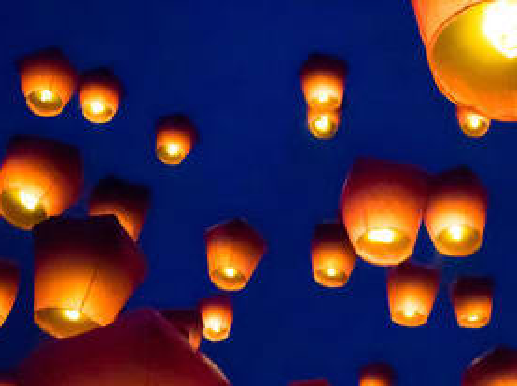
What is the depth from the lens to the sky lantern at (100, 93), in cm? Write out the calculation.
Opposite edges: (99, 68), (99, 125)
Actual size parallel to the image plane ≈ 36.5 cm
Size in the image = 125 - 68 = 57 px
Focal length ≈ 970 px
Depth = focal length × actual size / size in the image = 970 × 36.5 / 57 = 621.1 cm
